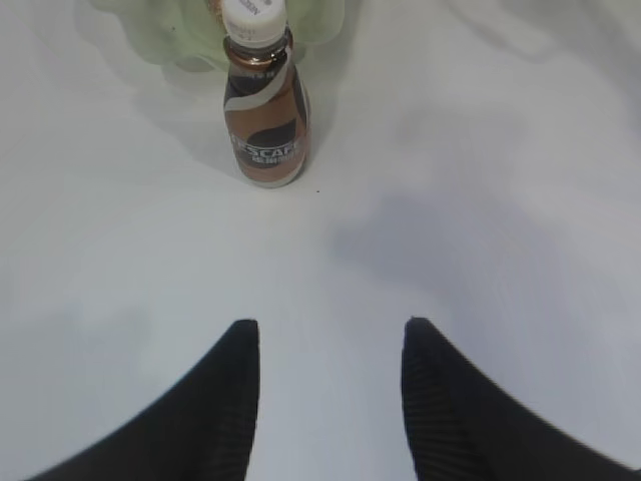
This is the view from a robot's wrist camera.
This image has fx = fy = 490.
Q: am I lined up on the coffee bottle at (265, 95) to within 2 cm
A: No.
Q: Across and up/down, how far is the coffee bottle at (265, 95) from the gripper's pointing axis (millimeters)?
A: You'd move 36 mm left and 40 mm up.
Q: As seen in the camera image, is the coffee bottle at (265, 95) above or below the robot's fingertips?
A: The coffee bottle at (265, 95) appears above the robot's fingertips in the camera image.
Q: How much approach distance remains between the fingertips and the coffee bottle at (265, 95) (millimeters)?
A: I'd say 190 mm.
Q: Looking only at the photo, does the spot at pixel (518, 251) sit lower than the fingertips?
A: No.
